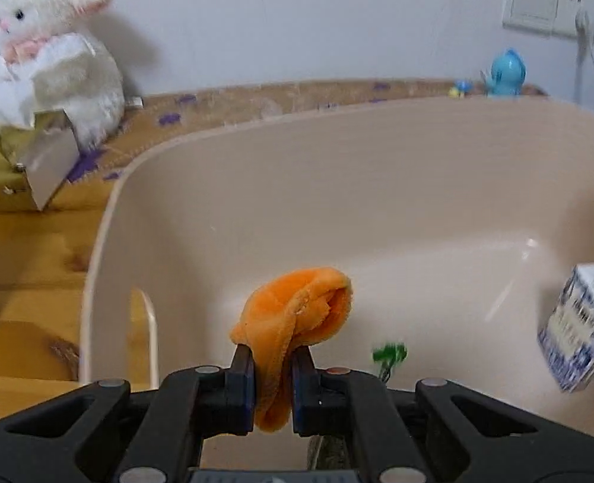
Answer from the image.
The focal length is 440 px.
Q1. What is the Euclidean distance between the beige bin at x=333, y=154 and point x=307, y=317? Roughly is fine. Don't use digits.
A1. fourteen centimetres

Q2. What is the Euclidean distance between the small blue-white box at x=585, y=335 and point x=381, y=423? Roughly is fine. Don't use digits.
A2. nineteen centimetres

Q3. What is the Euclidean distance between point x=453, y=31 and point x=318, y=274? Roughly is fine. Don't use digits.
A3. fifty-two centimetres

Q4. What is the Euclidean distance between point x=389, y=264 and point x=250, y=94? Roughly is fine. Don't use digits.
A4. thirty-two centimetres

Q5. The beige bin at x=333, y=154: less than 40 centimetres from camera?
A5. yes

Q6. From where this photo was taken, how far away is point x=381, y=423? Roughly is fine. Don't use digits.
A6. eight centimetres

